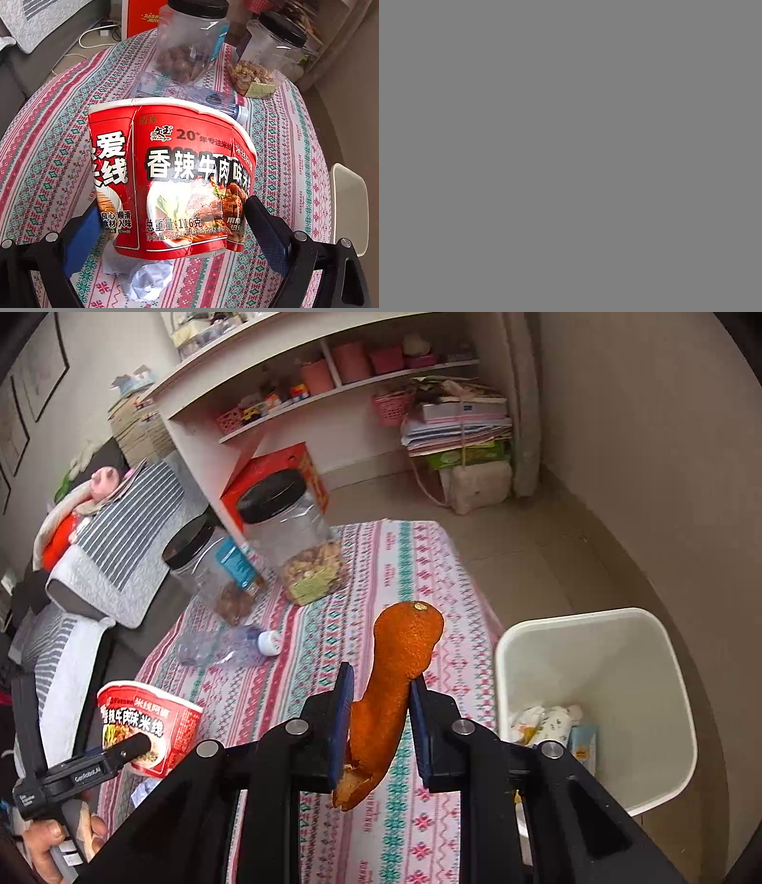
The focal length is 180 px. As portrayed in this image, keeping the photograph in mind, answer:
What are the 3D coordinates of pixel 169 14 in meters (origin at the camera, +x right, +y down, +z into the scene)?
(-0.025, -0.206, 0.211)

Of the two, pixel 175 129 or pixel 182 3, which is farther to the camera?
pixel 182 3

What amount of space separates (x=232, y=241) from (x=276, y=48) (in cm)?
29.4

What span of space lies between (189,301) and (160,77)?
1.200ft

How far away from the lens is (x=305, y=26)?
0.575 metres

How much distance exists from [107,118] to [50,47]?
0.736 meters

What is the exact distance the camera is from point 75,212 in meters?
0.188

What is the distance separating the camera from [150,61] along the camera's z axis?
1.093 ft

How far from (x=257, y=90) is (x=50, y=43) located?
745 millimetres

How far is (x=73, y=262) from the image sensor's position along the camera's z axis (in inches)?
2.37

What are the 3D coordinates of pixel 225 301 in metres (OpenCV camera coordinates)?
(0.052, 0.197, 0.181)

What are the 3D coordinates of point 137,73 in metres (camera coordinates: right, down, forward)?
(-0.097, -0.154, 0.314)

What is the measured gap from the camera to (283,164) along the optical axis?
11.67 inches

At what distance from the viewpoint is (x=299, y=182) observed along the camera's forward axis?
288 millimetres

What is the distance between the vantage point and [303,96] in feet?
2.914

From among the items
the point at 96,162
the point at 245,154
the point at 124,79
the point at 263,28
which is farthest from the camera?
the point at 124,79

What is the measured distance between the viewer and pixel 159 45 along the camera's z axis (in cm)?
27.2

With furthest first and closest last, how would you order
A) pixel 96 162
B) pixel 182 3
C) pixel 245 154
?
pixel 182 3 → pixel 245 154 → pixel 96 162

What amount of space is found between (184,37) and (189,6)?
0.053 metres

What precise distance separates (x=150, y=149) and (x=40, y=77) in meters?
0.738

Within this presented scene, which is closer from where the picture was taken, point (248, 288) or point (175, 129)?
point (175, 129)

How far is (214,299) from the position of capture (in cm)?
18.0

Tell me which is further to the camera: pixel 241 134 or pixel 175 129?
pixel 241 134
